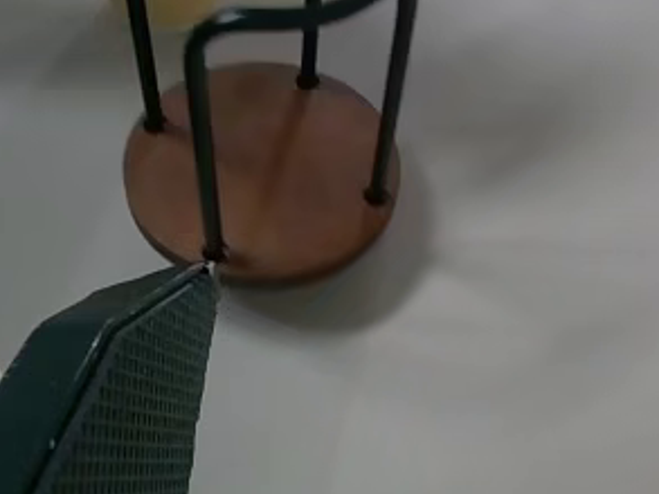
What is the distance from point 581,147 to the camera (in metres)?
0.372

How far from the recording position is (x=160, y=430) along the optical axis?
0.284 ft

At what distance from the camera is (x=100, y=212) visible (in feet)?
1.215

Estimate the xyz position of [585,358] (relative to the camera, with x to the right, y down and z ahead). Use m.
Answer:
(0.095, 0.041, 0.323)

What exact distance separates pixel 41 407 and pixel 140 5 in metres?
0.287

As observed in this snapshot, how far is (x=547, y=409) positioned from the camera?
314 mm

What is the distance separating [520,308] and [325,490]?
98mm

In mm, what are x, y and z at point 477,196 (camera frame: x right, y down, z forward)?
(61, -21, 361)

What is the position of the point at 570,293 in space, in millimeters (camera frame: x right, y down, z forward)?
(93, 18, 337)

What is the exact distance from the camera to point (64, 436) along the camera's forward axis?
0.224 feet

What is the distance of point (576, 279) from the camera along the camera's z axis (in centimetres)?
34.0

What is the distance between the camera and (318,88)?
0.379 metres

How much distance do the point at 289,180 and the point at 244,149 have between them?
2.4cm

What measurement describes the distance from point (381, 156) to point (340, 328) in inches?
2.67

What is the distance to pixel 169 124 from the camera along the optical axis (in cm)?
36.6

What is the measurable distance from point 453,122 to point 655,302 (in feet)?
0.378

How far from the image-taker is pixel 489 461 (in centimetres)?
30.6

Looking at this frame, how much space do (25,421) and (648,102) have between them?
1.198ft
